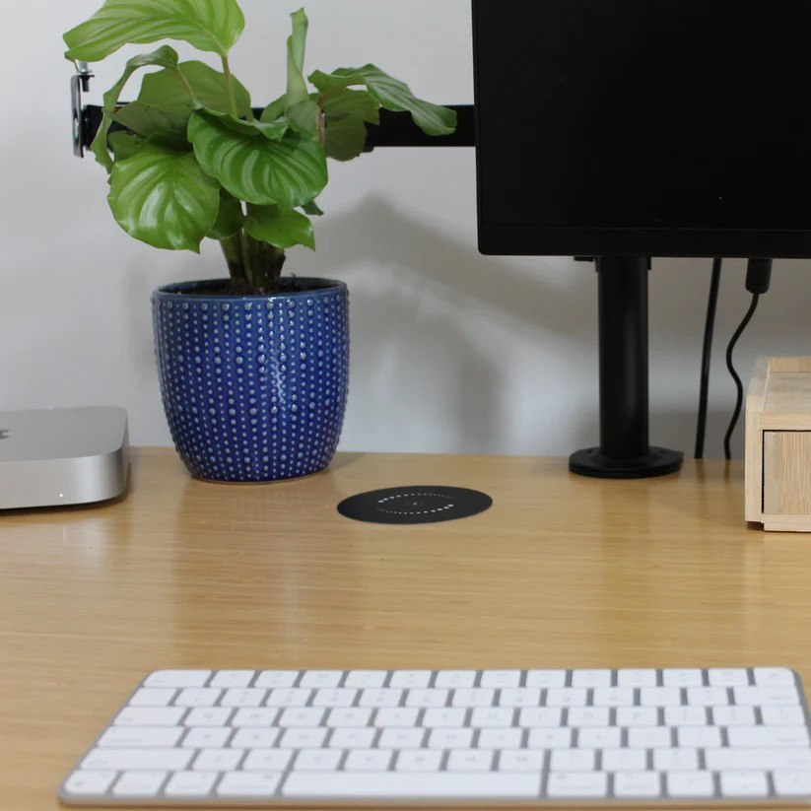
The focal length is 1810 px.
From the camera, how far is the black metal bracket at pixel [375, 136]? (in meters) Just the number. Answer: 1.158
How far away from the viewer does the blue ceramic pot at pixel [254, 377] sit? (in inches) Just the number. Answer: 42.9
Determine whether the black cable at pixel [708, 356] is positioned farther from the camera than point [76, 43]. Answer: yes
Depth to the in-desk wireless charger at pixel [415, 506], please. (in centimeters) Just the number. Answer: 105.4
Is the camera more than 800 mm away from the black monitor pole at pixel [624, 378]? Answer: yes
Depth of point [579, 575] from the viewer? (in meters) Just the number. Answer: 0.924
